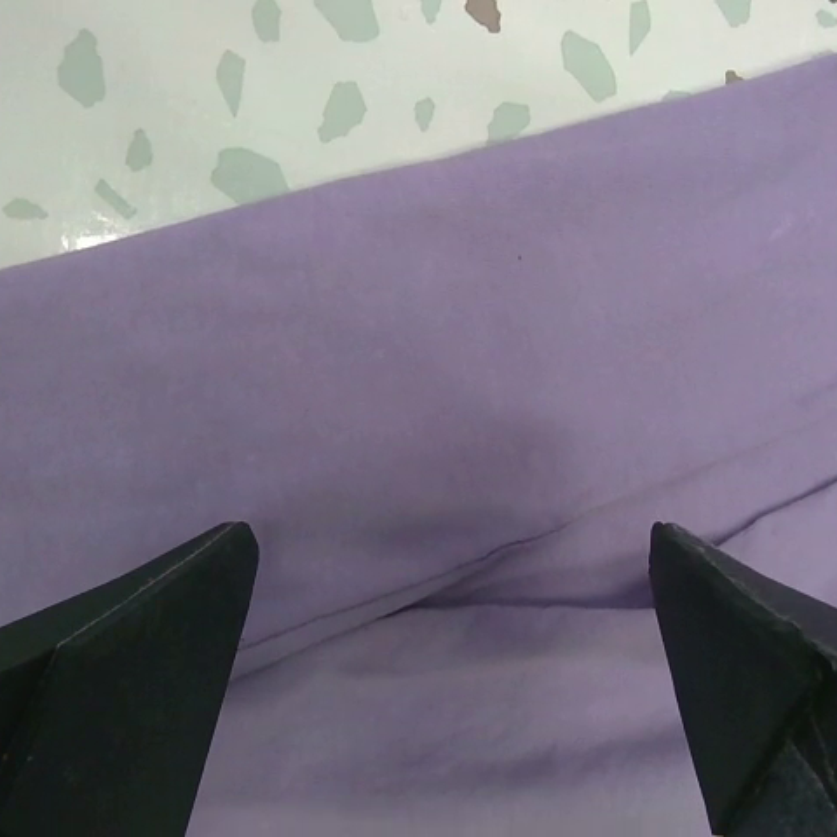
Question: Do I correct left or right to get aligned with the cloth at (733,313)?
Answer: right

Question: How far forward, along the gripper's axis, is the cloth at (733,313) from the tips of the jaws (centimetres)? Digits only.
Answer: 7.9

